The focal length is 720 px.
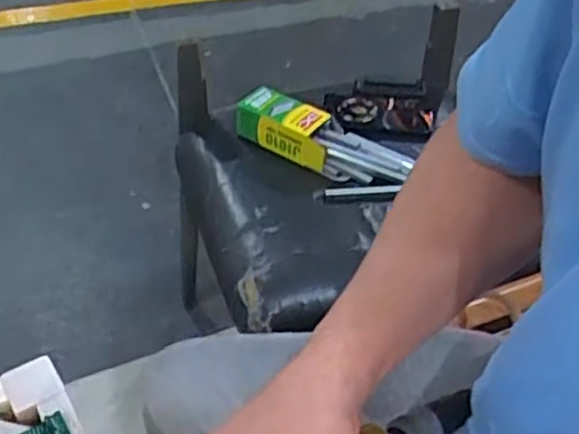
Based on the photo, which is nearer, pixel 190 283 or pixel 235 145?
pixel 235 145

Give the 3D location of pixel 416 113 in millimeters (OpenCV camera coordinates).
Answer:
(183, -150, 1051)

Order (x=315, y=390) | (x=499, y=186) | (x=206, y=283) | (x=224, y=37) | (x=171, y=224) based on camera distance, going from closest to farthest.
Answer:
(x=315, y=390)
(x=499, y=186)
(x=206, y=283)
(x=171, y=224)
(x=224, y=37)

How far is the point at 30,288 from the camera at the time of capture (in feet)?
4.639

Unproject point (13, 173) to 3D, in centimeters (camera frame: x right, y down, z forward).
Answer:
(-65.0, -10.3, 167.3)

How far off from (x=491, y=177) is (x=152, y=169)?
139.9 cm

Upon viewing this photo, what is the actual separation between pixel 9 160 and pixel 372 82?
3.292ft

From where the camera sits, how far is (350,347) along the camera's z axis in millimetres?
389

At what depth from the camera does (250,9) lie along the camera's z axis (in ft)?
7.402

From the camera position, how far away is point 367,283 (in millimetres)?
421

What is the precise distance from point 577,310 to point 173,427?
1.335 feet

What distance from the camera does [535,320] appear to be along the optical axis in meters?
0.351

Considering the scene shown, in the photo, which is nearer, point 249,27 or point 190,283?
point 190,283

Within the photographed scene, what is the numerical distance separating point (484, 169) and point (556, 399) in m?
0.144

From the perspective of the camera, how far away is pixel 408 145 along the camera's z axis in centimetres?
101.0

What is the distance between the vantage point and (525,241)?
44.6 centimetres

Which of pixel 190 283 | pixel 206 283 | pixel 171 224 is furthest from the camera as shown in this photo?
pixel 171 224

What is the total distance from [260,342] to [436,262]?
27.0 centimetres

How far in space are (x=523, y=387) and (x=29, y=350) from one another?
1.135 m

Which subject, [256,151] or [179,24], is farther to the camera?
[179,24]

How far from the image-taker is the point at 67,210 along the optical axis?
1.552 m

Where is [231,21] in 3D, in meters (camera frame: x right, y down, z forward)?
(-0.178, -0.597, 2.190)

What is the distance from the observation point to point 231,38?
2132mm
